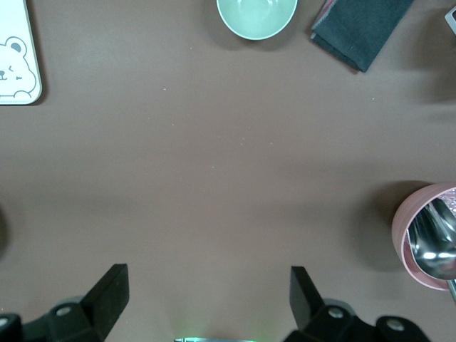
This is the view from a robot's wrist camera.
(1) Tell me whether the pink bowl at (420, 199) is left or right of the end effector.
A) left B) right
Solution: B
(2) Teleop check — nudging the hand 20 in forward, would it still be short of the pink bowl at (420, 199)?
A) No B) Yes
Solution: A
